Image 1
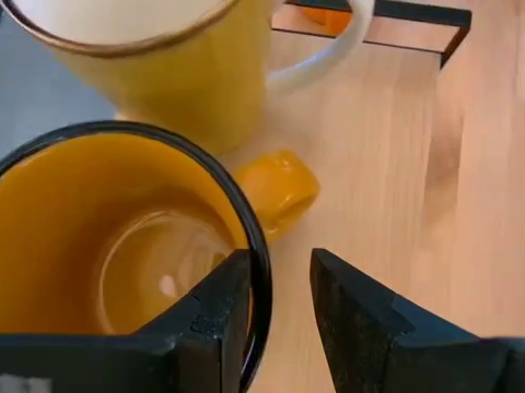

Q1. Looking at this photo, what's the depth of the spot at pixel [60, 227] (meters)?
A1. 0.141 m.

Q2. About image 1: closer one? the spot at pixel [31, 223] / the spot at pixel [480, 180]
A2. The spot at pixel [31, 223].

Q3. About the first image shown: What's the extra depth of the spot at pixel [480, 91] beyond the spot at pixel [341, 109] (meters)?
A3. 0.157 m.

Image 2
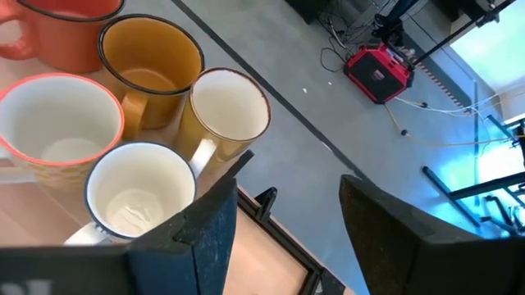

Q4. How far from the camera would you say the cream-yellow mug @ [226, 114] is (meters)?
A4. 0.286 m.

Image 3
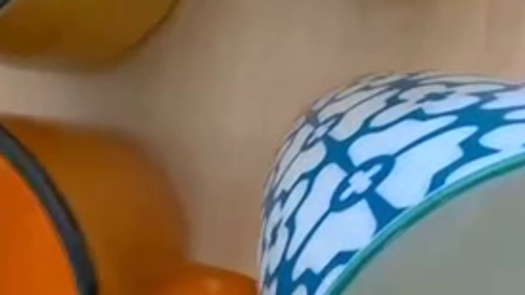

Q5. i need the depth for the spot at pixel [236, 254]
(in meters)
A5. 0.212 m.

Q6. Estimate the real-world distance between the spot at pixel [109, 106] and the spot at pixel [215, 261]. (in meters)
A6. 0.066 m.

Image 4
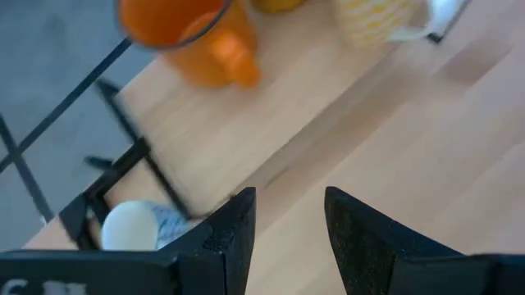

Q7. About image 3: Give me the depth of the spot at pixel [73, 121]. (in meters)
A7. 0.221 m.

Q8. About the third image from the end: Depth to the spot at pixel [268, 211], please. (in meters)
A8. 0.530 m.

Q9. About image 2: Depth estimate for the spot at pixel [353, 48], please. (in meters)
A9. 2.711 m.

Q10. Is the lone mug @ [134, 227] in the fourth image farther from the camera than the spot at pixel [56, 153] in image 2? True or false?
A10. True.

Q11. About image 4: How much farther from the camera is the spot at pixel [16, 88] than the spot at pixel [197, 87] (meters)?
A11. 1.429 m.

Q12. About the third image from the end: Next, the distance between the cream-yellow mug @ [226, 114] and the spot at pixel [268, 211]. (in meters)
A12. 0.298 m.

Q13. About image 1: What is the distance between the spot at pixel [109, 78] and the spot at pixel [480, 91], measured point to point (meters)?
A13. 0.382 m.

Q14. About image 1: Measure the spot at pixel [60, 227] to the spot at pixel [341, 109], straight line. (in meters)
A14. 0.166 m.

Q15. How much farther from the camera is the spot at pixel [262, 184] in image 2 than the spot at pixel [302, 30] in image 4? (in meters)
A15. 1.304 m.

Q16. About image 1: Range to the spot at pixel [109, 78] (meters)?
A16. 0.126 m.

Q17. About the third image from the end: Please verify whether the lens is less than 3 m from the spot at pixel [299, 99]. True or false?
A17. True.

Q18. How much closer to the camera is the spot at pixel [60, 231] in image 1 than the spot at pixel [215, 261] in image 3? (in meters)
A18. 0.071 m.

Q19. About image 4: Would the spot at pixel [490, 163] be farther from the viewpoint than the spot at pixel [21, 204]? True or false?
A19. False.

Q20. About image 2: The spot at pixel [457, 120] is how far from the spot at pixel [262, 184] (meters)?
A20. 3.074 m.

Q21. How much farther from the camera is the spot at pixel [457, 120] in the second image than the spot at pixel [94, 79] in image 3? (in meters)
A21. 3.113 m.

